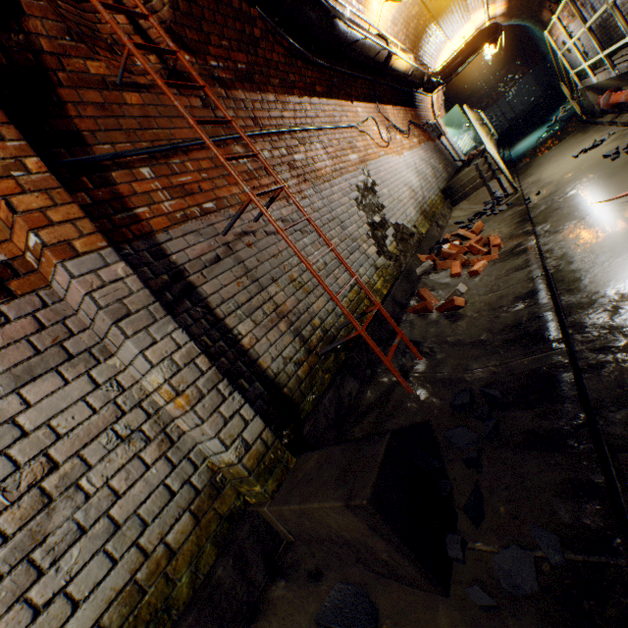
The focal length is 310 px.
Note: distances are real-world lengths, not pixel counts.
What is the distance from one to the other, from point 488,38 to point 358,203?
34.2 feet

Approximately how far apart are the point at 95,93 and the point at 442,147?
12290 millimetres

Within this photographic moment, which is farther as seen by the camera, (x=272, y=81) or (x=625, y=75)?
(x=625, y=75)

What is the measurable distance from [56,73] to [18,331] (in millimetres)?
1682

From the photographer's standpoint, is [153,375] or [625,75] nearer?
[153,375]

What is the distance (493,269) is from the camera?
3734 mm

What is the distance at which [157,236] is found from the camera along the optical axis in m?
2.11

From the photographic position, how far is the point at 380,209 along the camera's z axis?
491 cm

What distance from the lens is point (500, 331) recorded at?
2572mm

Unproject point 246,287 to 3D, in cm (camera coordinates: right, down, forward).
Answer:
(-53, -21, 245)

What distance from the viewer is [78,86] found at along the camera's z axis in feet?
6.73

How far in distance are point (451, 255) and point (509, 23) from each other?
15.6m

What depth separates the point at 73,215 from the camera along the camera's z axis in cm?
158

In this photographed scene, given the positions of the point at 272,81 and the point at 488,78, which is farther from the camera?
the point at 488,78

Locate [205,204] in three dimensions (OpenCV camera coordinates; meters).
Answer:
(-0.87, -0.88, 2.52)

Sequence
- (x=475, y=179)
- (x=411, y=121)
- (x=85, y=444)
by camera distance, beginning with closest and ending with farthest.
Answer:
(x=85, y=444)
(x=475, y=179)
(x=411, y=121)

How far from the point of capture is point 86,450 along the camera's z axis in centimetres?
141

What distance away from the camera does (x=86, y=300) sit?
4.91 ft

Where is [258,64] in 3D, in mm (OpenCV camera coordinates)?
(-643, -2895, 3641)

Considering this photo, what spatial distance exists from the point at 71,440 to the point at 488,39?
14417mm

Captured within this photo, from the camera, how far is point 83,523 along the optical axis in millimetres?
1306

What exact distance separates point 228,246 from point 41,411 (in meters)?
1.57

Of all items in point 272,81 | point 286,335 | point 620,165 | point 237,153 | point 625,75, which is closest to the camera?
point 286,335
